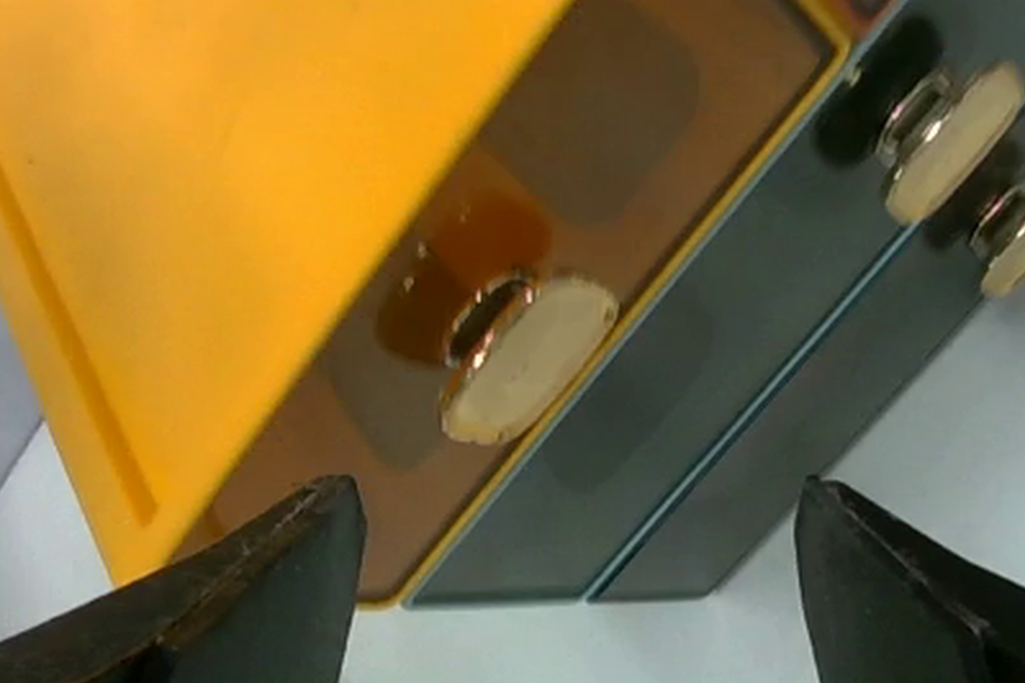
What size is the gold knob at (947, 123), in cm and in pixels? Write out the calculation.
Real size ≈ 3.5 cm
Edge pixels: (886, 192), (999, 65)
Size in pixels = √((999 - 886)² + (192 - 65)²) = 170 px
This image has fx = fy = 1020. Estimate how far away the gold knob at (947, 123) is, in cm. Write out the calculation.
Distance from the camera = focal length × real size / size in pixels = 1020 × 3.5 / 170 = 21.0 cm
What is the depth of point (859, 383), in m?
0.318
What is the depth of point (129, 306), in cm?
20.9
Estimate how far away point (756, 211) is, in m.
0.219
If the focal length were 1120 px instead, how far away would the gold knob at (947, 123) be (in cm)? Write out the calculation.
Distance from the camera = focal length × real size / size in pixels = 1120 × 3.5 / 170 = 23.1 cm
